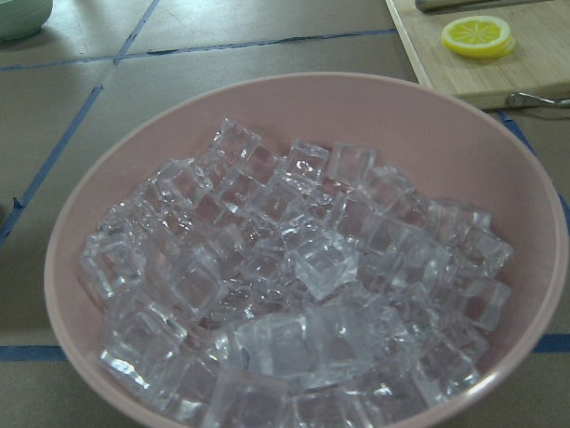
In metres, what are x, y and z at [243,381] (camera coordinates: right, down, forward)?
(-0.014, 0.056, 0.145)

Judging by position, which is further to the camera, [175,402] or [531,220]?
[531,220]

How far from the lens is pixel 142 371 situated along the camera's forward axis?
156 mm

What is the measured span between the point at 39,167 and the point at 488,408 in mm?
392

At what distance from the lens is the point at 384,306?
179 millimetres

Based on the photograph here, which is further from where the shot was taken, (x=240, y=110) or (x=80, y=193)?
(x=240, y=110)

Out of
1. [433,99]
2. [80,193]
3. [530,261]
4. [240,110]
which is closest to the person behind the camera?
[530,261]

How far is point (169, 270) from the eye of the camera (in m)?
0.217

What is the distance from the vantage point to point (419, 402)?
5.57 inches

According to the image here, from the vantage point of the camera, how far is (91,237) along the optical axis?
19.6cm

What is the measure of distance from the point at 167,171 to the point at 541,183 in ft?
0.585

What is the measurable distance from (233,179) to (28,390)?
0.162 m

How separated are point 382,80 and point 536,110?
0.678ft

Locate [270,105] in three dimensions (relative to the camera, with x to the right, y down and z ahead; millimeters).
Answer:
(-9, -64, 254)

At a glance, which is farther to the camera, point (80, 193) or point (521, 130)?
point (521, 130)

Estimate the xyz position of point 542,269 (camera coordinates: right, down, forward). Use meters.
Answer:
(0.091, 0.020, 0.154)

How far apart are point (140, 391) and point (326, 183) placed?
146 mm

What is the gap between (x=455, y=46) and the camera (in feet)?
1.305

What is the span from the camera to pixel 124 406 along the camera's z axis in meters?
0.123

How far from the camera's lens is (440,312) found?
18.3 centimetres

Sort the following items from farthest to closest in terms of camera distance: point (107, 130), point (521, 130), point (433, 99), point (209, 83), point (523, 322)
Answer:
1. point (209, 83)
2. point (107, 130)
3. point (521, 130)
4. point (433, 99)
5. point (523, 322)

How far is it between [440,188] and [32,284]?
26.8 cm

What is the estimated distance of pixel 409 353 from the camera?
6.26 inches
